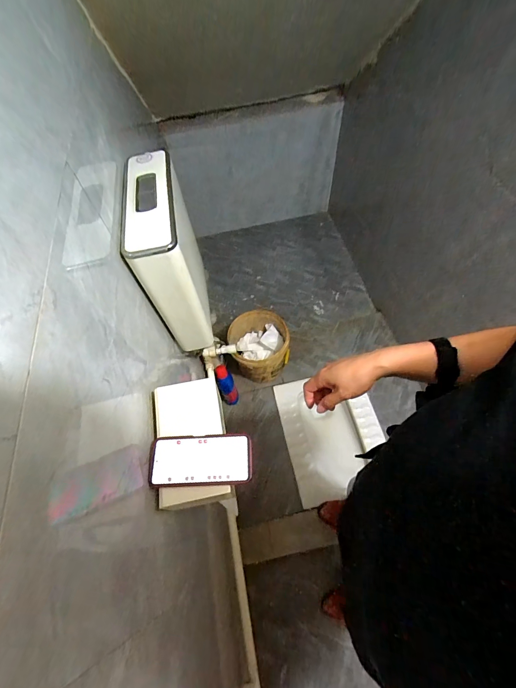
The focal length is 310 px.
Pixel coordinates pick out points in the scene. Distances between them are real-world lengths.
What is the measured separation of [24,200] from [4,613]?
37.6cm

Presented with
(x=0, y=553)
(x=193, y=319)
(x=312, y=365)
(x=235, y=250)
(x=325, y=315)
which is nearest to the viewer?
(x=0, y=553)

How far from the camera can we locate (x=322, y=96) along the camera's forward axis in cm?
160.5

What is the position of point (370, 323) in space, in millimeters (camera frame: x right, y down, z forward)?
(582, -107, 1634)

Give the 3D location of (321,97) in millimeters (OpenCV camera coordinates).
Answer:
(320, -1252, 1597)

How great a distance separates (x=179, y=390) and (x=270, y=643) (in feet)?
3.41

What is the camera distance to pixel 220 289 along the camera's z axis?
1.87 m

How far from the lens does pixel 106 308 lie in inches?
19.34

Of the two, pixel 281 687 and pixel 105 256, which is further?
pixel 281 687

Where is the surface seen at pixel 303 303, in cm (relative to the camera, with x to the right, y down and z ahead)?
(24.6, -21.8, 170.4)

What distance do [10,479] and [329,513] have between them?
3.852 ft

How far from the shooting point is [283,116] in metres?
1.41

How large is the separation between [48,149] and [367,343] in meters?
1.46

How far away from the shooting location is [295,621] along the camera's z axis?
109.7cm

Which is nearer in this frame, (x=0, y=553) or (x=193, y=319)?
(x=0, y=553)

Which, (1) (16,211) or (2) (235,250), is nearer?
(1) (16,211)

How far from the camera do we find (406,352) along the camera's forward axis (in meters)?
0.45

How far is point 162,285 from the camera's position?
67.9cm

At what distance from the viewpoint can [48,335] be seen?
332mm

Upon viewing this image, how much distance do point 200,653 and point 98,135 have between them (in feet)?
4.00

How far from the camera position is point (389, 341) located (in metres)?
1.63

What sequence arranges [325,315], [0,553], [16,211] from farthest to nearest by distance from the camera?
[325,315], [16,211], [0,553]

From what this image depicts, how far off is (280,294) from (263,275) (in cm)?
16.1
